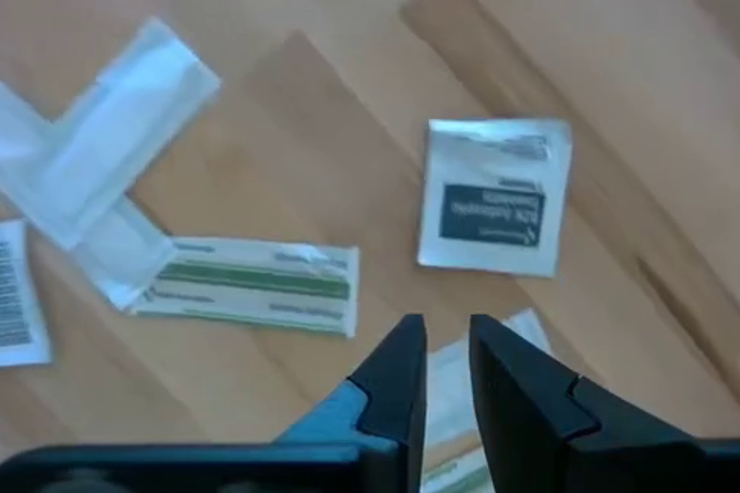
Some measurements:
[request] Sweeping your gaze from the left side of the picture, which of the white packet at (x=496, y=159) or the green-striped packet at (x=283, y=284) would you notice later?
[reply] the white packet
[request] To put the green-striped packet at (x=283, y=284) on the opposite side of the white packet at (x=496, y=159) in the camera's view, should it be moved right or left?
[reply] right
